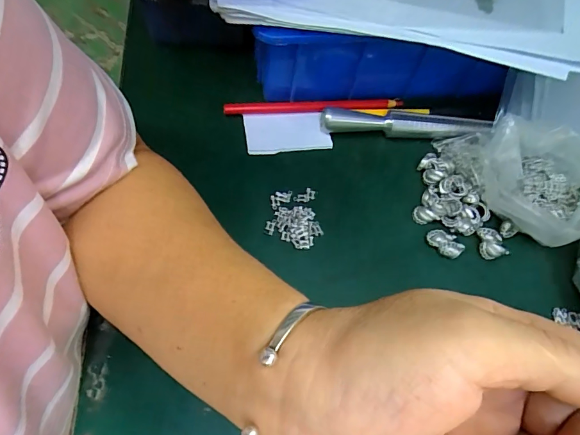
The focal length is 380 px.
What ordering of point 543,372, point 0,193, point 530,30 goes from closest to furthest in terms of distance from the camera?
point 543,372 < point 0,193 < point 530,30

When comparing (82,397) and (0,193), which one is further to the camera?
(82,397)

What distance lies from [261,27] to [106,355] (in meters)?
0.250

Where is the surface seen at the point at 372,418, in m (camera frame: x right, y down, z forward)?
(0.024, 0.059, 0.113)

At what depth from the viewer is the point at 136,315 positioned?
18.0 centimetres

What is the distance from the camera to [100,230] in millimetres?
191

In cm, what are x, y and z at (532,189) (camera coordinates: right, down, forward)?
(18.9, -2.2, 29.8)

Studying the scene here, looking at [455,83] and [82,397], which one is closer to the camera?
[82,397]

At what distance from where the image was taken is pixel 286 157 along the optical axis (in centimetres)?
33.7

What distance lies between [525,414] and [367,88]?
29.6 centimetres

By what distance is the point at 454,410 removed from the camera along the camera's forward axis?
110 mm

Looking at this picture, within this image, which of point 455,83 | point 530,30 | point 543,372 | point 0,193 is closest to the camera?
point 543,372

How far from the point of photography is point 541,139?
29.8cm

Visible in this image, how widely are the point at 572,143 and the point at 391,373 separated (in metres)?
0.276

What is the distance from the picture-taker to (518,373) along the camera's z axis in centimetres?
11.1

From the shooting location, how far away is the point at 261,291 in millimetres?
153

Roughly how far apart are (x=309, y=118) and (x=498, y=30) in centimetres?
15.6

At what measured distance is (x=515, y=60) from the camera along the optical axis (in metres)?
0.269

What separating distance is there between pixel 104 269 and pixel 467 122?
0.315m

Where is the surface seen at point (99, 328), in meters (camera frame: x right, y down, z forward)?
(-0.130, 0.076, 0.259)

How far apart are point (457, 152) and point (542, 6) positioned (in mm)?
117

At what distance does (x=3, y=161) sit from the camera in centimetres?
14.6

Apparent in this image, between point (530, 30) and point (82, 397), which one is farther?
point (530, 30)
